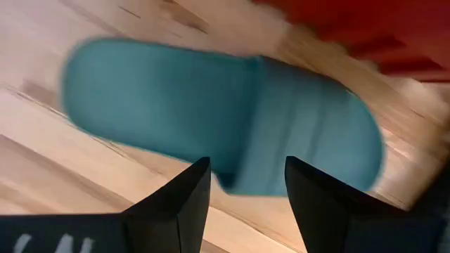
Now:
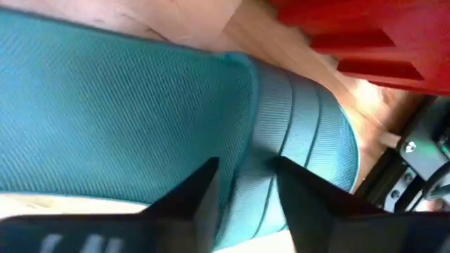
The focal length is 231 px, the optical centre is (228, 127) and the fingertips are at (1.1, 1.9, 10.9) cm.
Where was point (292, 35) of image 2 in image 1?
[333, 49]
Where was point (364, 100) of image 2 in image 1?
[417, 99]
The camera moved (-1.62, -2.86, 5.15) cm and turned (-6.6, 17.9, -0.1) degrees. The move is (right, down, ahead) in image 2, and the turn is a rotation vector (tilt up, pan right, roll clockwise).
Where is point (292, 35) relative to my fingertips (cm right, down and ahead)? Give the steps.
Match in image 1: (333, 49)
Lens distortion: small
Corrected for the turn = (333, 49) rotated by (6.6, -17.9, 0.1) degrees = (257, 26)
Parallax in x = 257 - 292 = -35 px
Pixels from centre = 257 - 228 = 29 px
Depth = (focal length * move right - pixels from centre * move ahead) / parallax = (231 * (-1.62) - 29 * 5.15) / (-35) = (-374.22 - 149.35) / (-35) = -523.57 / (-35) = 15.0 cm
Right of the camera = (x - centre x) * depth / focal length = (292 - 228) * 15.0 / 231 = 4.2 cm
Down from the camera = (y - centre y) * depth / focal length = (35 - 127) * 15.0 / 231 = -6.0 cm
Offset = (right, down, depth) - fingertips = (4.2, -6.0, 15.0) - (1.1, 1.9, 10.9) = (3.1, -7.9, 4.1) cm
Between the fingers? no
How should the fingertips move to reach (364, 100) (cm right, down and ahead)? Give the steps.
Match in image 1: (417, 99)
Lens distortion: small
Corrected for the turn = (417, 99) rotated by (6.6, -17.9, 0.1) degrees = (321, 79)
Parallax in x = 321 - 364 = -43 px
Pixels from centre = 321 - 228 = 93 px
Depth = (focal length * move right - pixels from centre * move ahead) / parallax = (231 * (-1.62) - 93 * 5.15) / (-43) = (-374.22 - 478.95) / (-43) = -853.17 / (-43) = 19.8 cm
Right of the camera = (x - centre x) * depth / focal length = (364 - 228) * 19.8 / 231 = 11.7 cm
Down from the camera = (y - centre y) * depth / focal length = (100 - 127) * 19.8 / 231 = -2.3 cm
Offset = (right, down, depth) - fingertips = (11.7, -2.3, 19.8) - (1.1, 1.9, 10.9) = (10.6, -4.2, 8.9) cm
Between the fingers? no
